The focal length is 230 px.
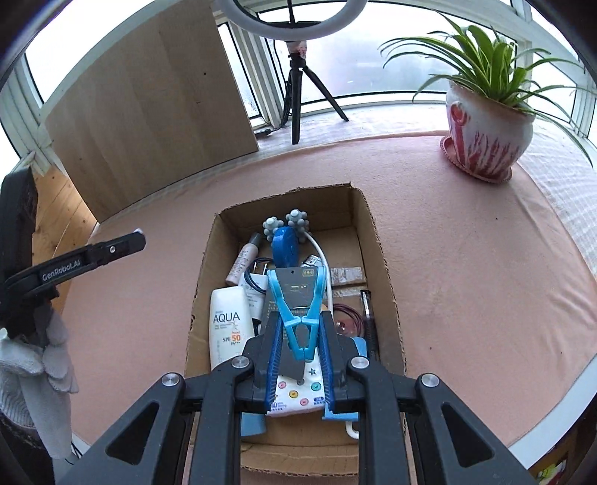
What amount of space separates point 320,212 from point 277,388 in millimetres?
193

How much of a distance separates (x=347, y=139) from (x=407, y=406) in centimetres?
43.9

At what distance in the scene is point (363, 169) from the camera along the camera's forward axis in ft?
1.11

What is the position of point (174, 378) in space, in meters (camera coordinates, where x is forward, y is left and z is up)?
(0.062, 0.042, -0.040)

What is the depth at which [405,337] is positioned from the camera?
200mm

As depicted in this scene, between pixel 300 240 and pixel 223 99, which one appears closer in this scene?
pixel 300 240

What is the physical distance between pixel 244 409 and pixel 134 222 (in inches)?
21.22

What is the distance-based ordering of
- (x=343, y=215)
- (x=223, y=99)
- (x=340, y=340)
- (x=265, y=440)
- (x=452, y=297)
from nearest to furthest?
(x=340, y=340) → (x=265, y=440) → (x=452, y=297) → (x=343, y=215) → (x=223, y=99)

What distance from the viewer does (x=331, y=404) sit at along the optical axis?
6.2 centimetres

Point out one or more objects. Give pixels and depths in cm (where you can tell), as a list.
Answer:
- blue clothespin (297,321): 10.9 cm
- blue disc (286,248): 22.7 cm
- potted plant (485,138)
- sunscreen tube (228,325): 19.6 cm
- open box (378,254): 19.1 cm
- dark card (295,291): 20.1 cm

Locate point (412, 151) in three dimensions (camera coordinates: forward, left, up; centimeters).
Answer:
(34.4, -20.3, 19.3)

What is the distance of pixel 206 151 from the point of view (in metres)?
0.43

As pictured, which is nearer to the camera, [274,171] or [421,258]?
[421,258]

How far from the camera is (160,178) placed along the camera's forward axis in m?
0.46

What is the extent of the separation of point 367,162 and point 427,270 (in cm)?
21.2

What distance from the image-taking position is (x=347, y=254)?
0.844 ft

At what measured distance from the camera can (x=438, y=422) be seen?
0.142 ft

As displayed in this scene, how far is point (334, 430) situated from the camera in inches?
6.43
